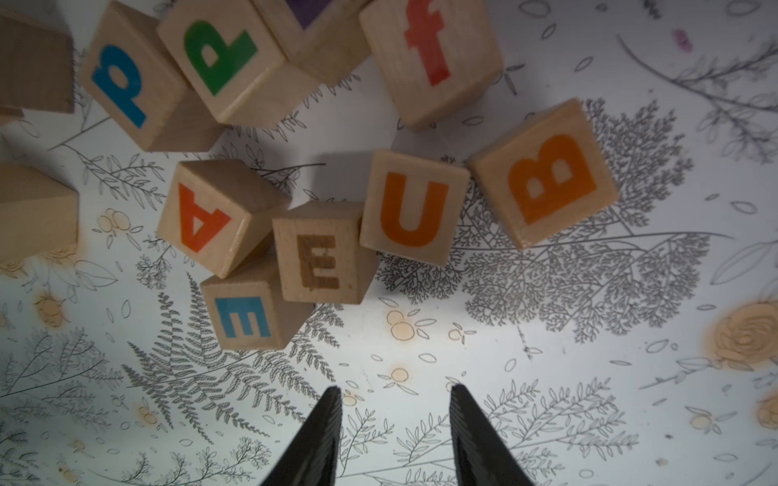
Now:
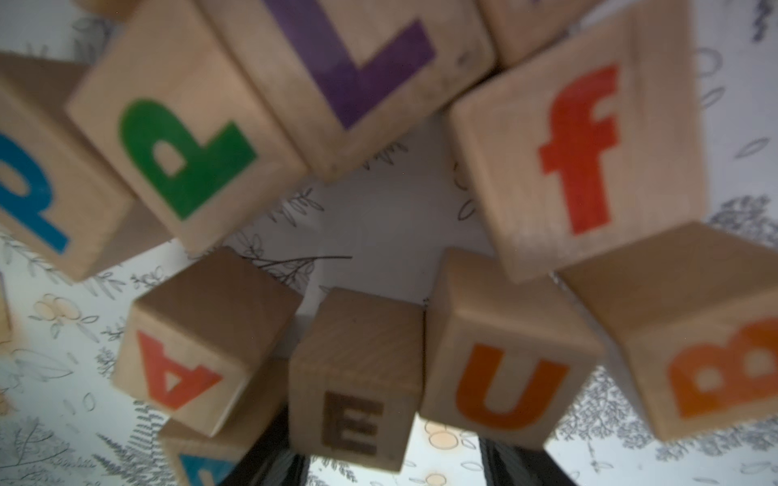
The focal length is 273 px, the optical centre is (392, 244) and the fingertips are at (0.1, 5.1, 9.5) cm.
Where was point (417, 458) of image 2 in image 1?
[382, 352]
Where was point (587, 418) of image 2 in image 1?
[512, 301]
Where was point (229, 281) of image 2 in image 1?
[239, 175]
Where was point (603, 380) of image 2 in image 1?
[519, 263]
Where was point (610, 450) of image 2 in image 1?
[536, 334]
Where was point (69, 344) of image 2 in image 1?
[118, 252]
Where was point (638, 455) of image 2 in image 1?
[559, 338]
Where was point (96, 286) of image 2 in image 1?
[144, 199]
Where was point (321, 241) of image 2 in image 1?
[304, 152]
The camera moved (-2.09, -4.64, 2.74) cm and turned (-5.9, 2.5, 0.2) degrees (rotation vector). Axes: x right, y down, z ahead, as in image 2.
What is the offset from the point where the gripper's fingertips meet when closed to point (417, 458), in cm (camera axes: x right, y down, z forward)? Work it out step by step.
In image 1: (382, 352)
Lens distortion: small
Without the rotation = (382, 352) rotated by (5.9, -2.5, -0.2) degrees = (371, 321)
Parallax in y = 321 − 458 = -137 px
Pixels from centre = 321 − 244 = 77 px
Depth = (focal length × move down − pixels from centre × move ahead) ÷ parallax = (273 × (-4.64) − 77 × 2.74) ÷ (-137) = (-1266.72 − 210.98) ÷ (-137) = -1477.7 ÷ (-137) = 10.8 cm
Right of the camera ≈ 1.0 cm
Down from the camera ≈ 7.9 cm
Offset = (right, down, depth) − fingertips = (1.0, 7.9, 10.8) − (0.1, 5.1, 9.5) = (0.9, 2.8, 1.3) cm
If I closed now, would that point be between the fingertips? no
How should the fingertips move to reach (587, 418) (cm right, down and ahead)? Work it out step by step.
In image 1: (512, 301)
Lens distortion: small
Without the rotation = (512, 301) rotated by (5.9, -2.5, -0.2) degrees = (496, 271)
Parallax in y = 271 − 418 = -147 px
Pixels from centre = 271 − 244 = 27 px
Depth = (focal length × move down − pixels from centre × move ahead) ÷ parallax = (273 × (-4.64) − 27 × 2.74) ÷ (-147) = (-1266.72 − 73.98) ÷ (-147) = -1340.7 ÷ (-147) = 9.1 cm
Right of the camera ≈ 6.5 cm
Down from the camera ≈ 5.4 cm
Offset = (right, down, depth) − fingertips = (6.5, 5.4, 9.1) − (0.1, 5.1, 9.5) = (6.4, 0.3, -0.4) cm
If I closed now, would that point be between the fingertips? no
